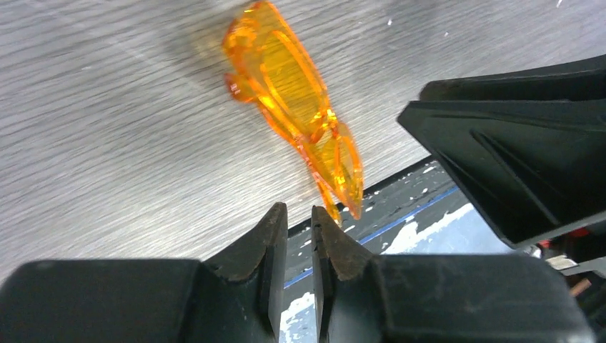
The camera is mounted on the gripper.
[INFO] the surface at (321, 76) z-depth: 17 cm
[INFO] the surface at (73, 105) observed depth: 13 cm
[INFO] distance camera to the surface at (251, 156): 18 cm
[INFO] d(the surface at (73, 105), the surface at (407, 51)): 18 cm
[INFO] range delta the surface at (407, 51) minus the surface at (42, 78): 7 cm
